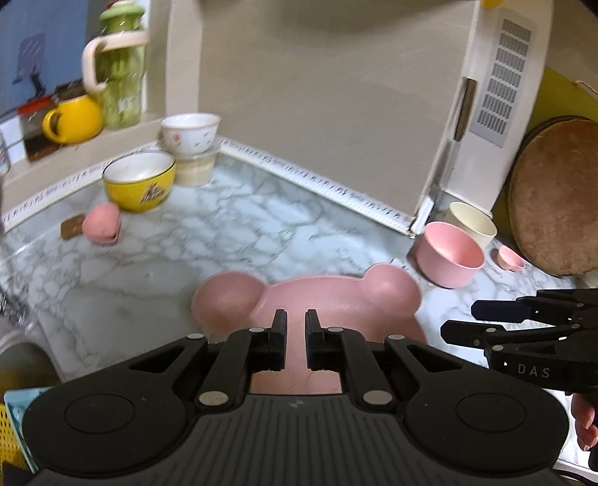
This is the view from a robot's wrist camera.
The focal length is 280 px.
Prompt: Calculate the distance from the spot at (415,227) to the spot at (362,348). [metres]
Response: ~0.352 metres

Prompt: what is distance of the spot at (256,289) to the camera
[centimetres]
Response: ~26.8 centimetres

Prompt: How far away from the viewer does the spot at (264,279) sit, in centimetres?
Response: ~35.5 centimetres

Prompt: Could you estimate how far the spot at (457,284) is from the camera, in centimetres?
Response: ~37.1 centimetres

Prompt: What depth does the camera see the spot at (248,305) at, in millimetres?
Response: ~263 millimetres

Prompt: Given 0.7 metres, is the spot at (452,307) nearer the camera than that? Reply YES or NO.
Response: YES

